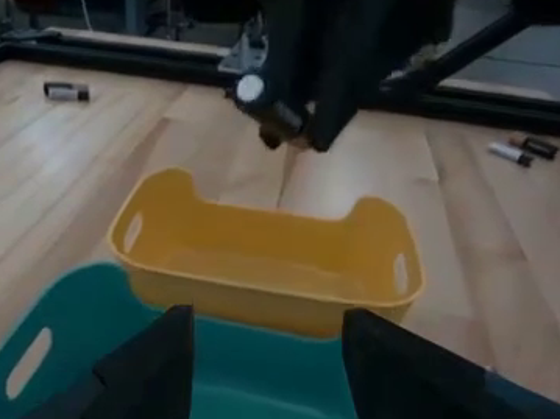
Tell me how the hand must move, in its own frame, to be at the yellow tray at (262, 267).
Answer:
right by 1.7cm, down by 7.2cm, forward by 20.5cm
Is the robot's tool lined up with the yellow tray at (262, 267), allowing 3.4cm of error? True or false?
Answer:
false
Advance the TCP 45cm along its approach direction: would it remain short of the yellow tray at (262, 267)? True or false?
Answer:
false
